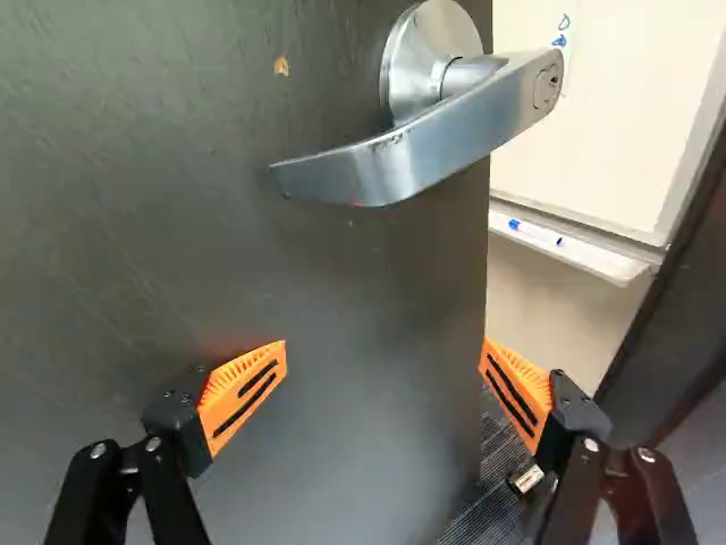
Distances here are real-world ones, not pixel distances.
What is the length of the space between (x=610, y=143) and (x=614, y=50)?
133mm

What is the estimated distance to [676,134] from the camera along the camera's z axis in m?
0.375

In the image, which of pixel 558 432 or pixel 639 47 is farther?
pixel 639 47

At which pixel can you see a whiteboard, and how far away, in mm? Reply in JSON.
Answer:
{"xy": [602, 125], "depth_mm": 444}

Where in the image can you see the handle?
(420,142)

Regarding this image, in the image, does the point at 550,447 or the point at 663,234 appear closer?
the point at 550,447

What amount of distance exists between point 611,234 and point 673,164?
0.135 m

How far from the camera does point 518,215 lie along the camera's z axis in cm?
63.3

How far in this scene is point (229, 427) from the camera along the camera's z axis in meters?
0.134

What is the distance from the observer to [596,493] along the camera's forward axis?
88 mm

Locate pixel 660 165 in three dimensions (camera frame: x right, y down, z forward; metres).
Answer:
(0.447, -0.183, 0.405)

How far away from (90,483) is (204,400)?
0.041 meters

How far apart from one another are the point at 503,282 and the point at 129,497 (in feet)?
3.329

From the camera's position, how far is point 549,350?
2.922 ft

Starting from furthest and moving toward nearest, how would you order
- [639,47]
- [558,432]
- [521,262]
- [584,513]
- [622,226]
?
[521,262]
[622,226]
[639,47]
[558,432]
[584,513]

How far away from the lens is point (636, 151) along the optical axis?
422 millimetres

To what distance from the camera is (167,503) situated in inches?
3.23

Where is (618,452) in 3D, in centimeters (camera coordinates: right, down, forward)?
(9.9, 6.7, 10.5)

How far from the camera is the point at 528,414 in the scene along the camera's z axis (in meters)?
0.129
